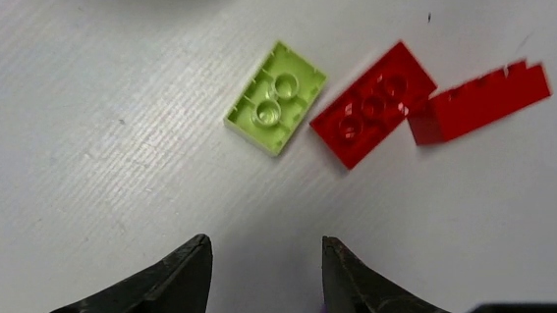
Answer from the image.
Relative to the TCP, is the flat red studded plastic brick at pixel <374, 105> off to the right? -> yes
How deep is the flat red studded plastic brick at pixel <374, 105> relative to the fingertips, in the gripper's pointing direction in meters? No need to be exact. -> 0.08
